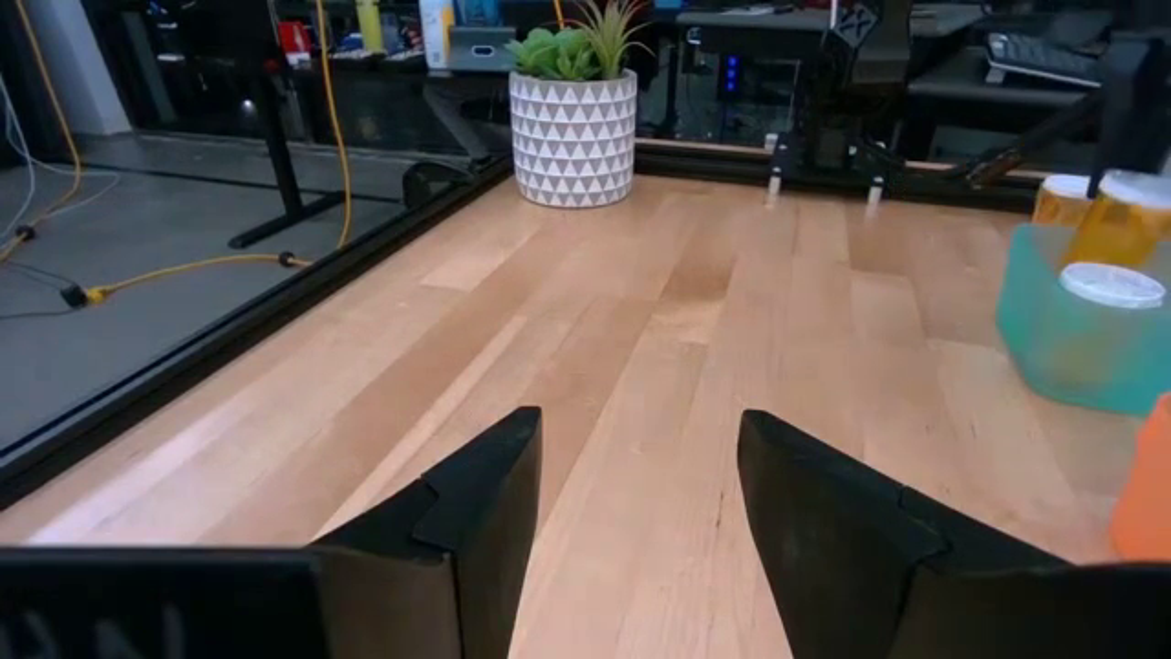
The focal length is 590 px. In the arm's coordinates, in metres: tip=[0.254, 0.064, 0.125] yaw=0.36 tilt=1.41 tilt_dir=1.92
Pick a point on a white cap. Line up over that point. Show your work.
White cap: at (1107, 284)
Going straight down, the gripper lands: below the image
Error right in the image ~ 0.274 m
Error up in the image ~ 0.207 m
Image right, in the arm's axes = (cos(yaw), sin(yaw)) = (cos(0.36), sin(0.36)) = (0.936, 0.352)
Image up, in the arm's axes = (-sin(yaw), cos(yaw)) = (-0.352, 0.936)
Move = error right * image right + error up * image up = 0.274 * (0.936, 0.352) + 0.207 * (-0.352, 0.936) = (0.184, 0.290) m
Target = tip + move = (0.254, 0.064) + (0.184, 0.290) = (0.438, 0.354) m
Length of the move = sqrt(0.184**2 + 0.290**2) = 0.343 m
Lined up before moving (within 0.02 m)? 0.343 >= 0.02, so no
